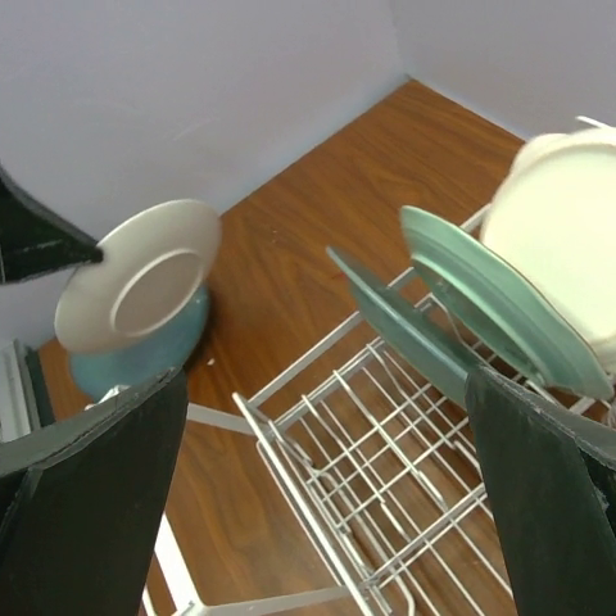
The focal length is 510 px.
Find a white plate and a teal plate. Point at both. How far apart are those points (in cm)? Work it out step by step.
White plate: at (118, 300), depth: about 46.4 cm
Teal plate: at (480, 289), depth: about 30.1 cm
Difference across the image: about 28.5 cm
Depth difference = 46.4 - 30.1 = 16.3 cm
Total distance = sqrt(difference across the image^2 + depth difference^2) = sqrt(28.5^2 + 16.3^2) = 32.8 cm
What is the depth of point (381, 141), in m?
0.726
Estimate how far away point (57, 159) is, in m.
0.627
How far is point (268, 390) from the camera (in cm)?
44.6
